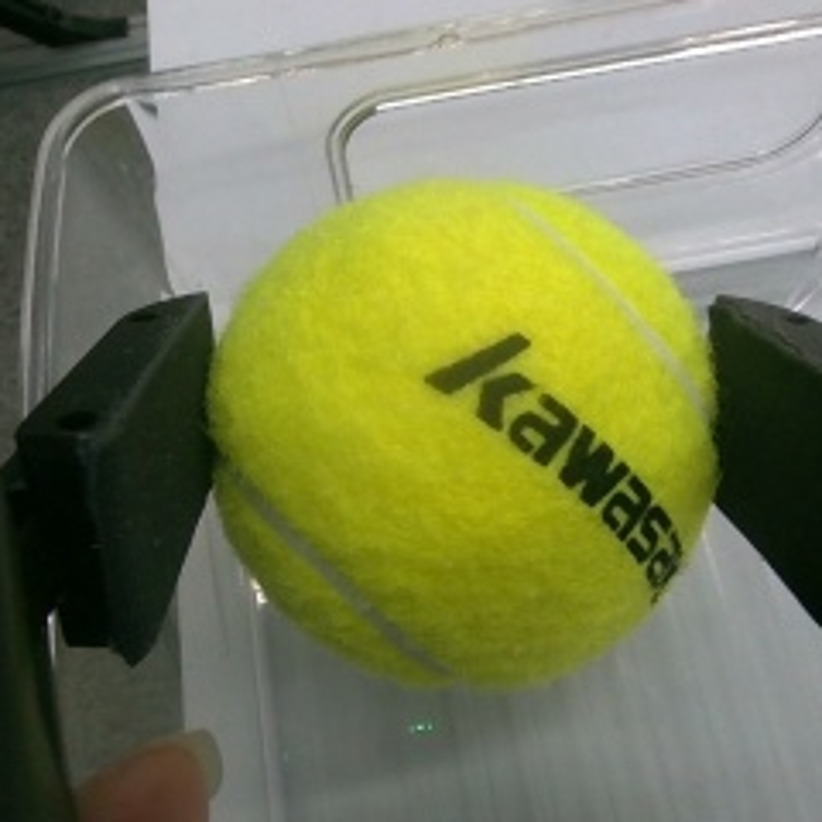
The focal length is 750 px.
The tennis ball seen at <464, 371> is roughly 2 in across.
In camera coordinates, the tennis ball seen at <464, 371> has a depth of 3 in.
